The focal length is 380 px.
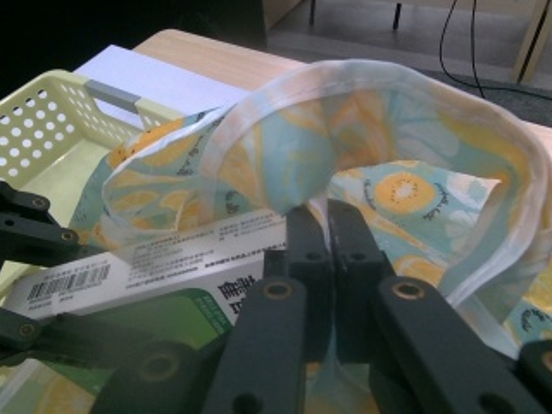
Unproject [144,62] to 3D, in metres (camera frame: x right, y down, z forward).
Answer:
(-0.187, -0.204, 0.535)

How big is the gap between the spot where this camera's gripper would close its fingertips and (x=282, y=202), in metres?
0.015

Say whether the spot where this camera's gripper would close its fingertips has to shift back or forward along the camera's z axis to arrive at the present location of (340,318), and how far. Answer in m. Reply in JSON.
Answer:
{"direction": "back", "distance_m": 0.031}

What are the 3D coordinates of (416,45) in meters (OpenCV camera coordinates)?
(0.617, -0.708, 1.620)

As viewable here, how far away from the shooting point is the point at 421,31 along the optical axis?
1669 mm

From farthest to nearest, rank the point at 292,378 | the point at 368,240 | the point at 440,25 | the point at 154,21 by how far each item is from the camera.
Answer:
the point at 440,25
the point at 154,21
the point at 368,240
the point at 292,378

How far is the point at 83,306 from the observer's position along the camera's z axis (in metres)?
0.150

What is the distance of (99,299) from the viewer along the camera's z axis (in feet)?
0.491

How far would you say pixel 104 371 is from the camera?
0.573 ft

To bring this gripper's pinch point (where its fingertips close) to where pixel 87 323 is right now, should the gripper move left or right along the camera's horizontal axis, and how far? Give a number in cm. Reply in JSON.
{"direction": "left", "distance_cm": 8.7}

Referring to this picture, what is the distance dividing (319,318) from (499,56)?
1.761 meters

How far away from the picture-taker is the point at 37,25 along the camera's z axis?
89.7 cm

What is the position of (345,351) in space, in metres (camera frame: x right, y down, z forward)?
(0.015, 0.032, 0.082)

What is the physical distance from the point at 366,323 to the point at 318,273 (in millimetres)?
15

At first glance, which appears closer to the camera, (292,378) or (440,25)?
(292,378)

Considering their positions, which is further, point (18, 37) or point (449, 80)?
point (449, 80)

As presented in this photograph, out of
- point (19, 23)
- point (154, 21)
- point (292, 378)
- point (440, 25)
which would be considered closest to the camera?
point (292, 378)

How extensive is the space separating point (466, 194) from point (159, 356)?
0.971ft

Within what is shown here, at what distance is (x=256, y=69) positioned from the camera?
0.508 metres

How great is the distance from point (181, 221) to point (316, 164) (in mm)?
73

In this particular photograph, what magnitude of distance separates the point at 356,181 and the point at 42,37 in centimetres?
95.2

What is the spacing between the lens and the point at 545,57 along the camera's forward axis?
4.626ft

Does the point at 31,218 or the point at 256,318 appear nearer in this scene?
the point at 256,318

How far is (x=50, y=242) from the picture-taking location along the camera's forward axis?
173mm

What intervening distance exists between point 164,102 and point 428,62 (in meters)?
1.393

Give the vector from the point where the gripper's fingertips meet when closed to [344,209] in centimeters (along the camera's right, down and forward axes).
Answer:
(0.8, -0.6, -0.4)

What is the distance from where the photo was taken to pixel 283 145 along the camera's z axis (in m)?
0.110
